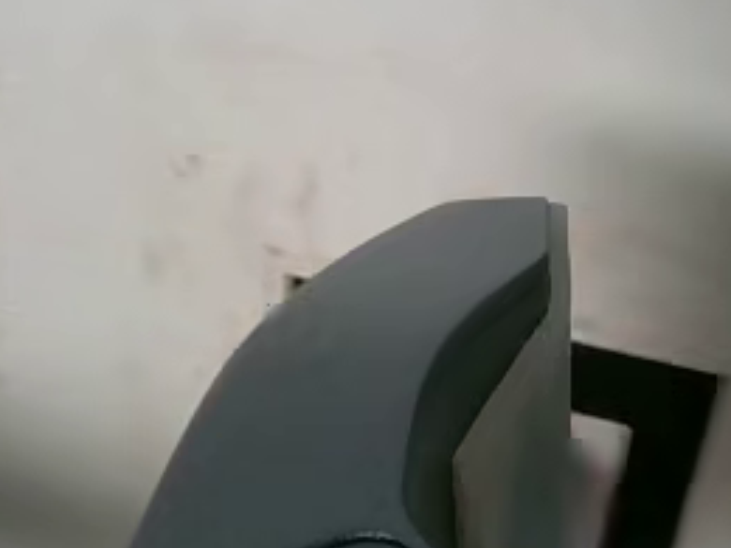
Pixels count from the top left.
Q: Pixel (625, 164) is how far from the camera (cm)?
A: 21.4cm.
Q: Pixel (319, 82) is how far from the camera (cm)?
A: 22.7cm.
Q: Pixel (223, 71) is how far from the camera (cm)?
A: 23.3cm.
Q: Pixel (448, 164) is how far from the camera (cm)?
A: 22.7cm.
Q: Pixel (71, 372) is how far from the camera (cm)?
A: 28.5cm.
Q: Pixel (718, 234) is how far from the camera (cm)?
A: 21.5cm.
